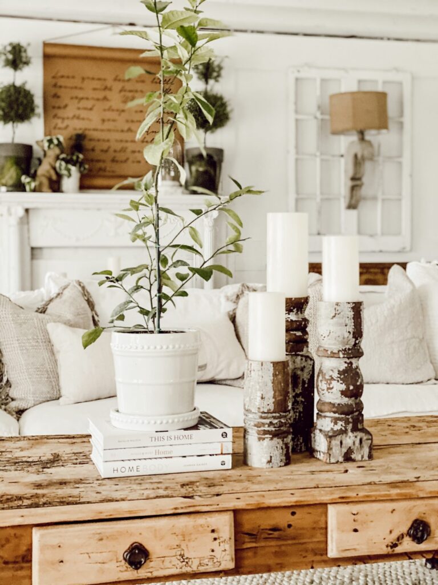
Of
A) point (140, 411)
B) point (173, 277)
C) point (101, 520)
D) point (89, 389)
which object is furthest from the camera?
point (173, 277)

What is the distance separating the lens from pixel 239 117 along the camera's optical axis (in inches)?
199

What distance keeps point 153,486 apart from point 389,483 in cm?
41

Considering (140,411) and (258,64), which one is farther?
(258,64)

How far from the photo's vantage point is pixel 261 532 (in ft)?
3.88

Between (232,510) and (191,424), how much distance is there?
0.76ft

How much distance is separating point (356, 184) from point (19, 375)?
11.5 feet

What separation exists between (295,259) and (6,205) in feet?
11.3

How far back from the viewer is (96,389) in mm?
2338

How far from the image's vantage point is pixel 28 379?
7.61ft

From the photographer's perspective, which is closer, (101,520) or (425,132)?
(101,520)

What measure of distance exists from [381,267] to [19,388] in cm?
353

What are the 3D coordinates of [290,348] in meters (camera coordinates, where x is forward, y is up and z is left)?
(1.42, -0.11, -0.14)

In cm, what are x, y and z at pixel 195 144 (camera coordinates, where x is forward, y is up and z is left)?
(488, 101, 16)

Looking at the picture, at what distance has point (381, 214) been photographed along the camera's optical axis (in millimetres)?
5316

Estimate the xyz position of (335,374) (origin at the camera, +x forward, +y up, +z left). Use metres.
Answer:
(1.37, -0.16, -0.22)

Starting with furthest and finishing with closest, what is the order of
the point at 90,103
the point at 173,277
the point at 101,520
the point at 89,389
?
the point at 90,103 > the point at 173,277 > the point at 89,389 > the point at 101,520

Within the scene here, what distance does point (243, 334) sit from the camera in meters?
2.66

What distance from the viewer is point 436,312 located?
2762 millimetres

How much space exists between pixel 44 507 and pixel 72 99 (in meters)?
4.08

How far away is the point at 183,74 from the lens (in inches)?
52.5

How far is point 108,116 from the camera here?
4.85 metres
